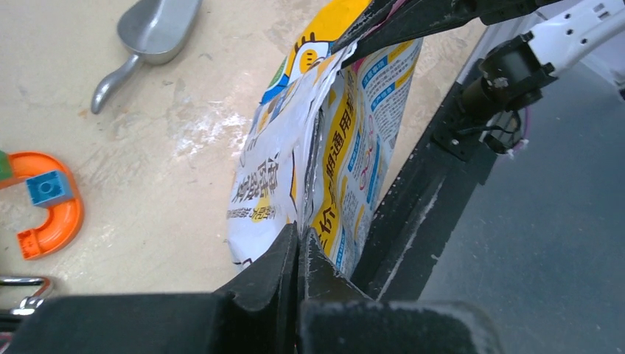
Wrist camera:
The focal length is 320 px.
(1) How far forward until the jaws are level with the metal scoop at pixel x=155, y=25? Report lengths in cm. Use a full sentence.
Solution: The fingertips would draw level with the metal scoop at pixel x=155, y=25 after a forward move of 37.3 centimetres.
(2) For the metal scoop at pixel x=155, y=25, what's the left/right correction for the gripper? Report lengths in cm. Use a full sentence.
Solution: The left/right displacement of the metal scoop at pixel x=155, y=25 relative to the tool tip is 21.8 centimetres left.
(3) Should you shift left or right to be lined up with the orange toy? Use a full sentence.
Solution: In the photo, the orange toy is found to the left of the gripper.
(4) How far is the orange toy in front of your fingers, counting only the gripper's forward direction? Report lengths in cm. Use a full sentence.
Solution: The approach depth from the fingertips to the orange toy is about 10.5 centimetres.
